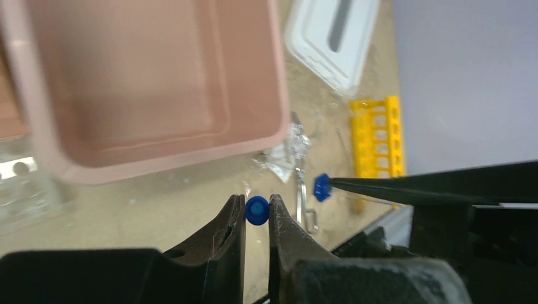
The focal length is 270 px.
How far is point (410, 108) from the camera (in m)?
0.741
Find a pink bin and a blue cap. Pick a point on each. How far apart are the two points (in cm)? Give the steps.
Pink bin: at (150, 78), depth ≈ 33.6 cm
Blue cap: at (256, 215), depth ≈ 12.7 cm
Offset across the image ≈ 18.9 cm
Depth offset = 33.6 - 12.7 = 20.9 cm
Straight-line distance = √(offset across the image² + depth offset²) = √(18.9² + 20.9²) = 28.2 cm
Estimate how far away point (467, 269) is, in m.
0.165
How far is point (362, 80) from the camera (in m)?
0.627
